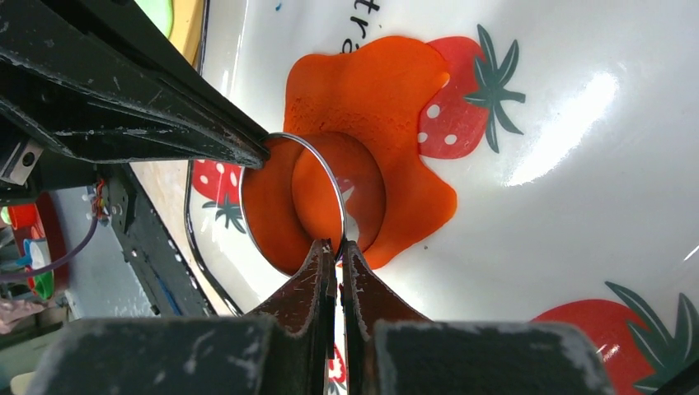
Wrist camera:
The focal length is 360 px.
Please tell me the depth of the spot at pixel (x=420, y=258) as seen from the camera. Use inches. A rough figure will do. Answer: 6 inches
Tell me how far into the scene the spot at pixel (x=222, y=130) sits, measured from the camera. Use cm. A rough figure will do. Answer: 14 centimetres
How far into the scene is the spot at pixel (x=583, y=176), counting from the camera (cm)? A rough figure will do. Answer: 11 centimetres
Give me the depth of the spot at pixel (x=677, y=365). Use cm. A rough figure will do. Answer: 10 centimetres
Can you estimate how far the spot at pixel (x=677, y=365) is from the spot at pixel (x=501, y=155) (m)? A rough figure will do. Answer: 0.08 metres
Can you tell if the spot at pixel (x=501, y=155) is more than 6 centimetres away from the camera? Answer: yes
